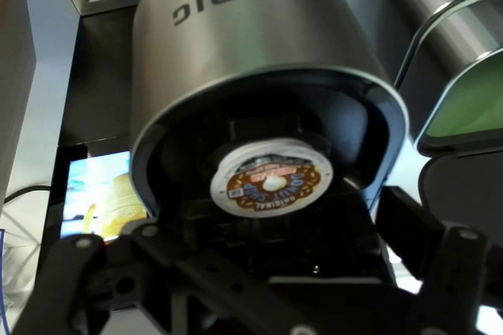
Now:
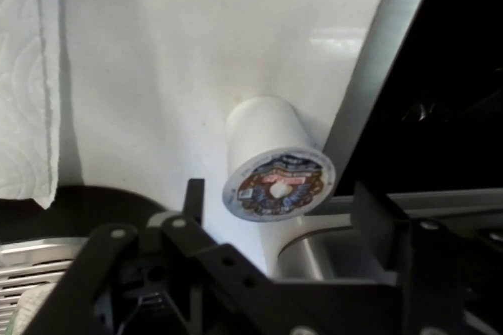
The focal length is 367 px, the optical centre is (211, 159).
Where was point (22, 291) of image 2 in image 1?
out of view
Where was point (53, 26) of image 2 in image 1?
out of view
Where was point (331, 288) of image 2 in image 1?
on the gripper
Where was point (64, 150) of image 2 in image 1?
out of view
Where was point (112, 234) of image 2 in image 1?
on the gripper
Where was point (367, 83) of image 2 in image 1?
out of view
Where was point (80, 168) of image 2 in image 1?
out of view
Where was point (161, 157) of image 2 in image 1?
out of view
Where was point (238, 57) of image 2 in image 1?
out of view
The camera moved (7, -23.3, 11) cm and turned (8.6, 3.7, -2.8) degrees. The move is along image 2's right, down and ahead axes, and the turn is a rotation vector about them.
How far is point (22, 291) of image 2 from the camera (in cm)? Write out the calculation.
In image 1: out of view, so can't triangulate
Depth by eye: about 20.6 cm
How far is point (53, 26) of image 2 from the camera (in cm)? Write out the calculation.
In image 1: out of view, so can't triangulate
Depth by eye: about 13.8 cm
